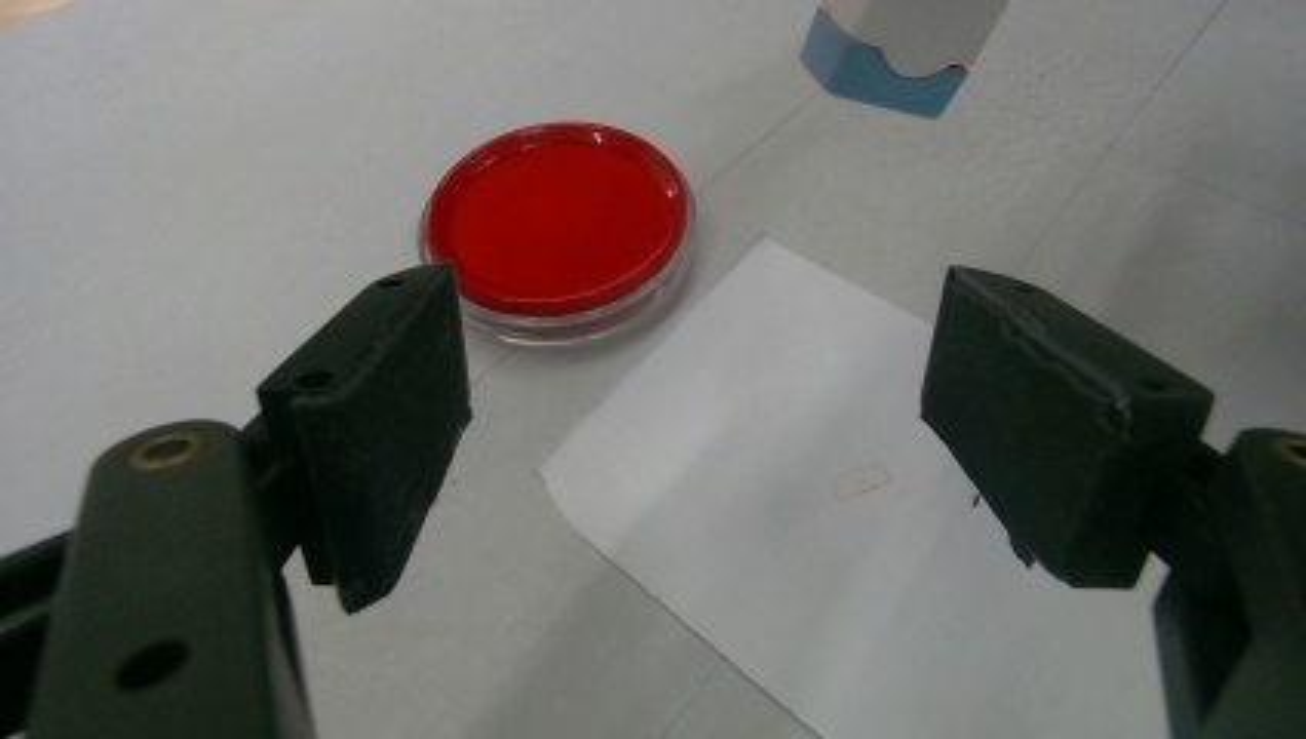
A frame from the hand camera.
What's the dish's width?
3.0 in

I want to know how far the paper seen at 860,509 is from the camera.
6.1 in

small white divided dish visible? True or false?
false

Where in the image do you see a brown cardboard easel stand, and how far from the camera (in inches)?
This image doesn't seem to have a brown cardboard easel stand in it.

